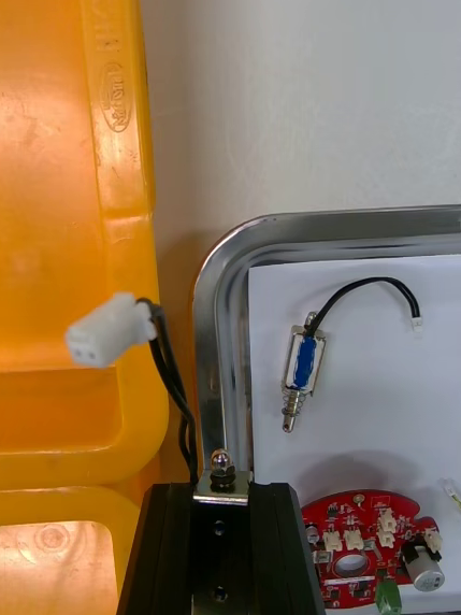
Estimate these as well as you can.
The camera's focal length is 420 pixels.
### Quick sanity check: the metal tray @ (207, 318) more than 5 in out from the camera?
Yep.

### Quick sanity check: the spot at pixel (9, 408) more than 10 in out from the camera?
Nope.

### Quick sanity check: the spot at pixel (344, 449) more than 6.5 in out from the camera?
Yep.

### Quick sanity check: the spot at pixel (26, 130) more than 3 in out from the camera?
Yep.

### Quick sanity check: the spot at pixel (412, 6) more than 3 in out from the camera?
Yep.

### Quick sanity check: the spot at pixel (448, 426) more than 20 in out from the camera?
Nope.

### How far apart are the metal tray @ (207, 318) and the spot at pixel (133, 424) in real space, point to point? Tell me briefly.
2.1 in

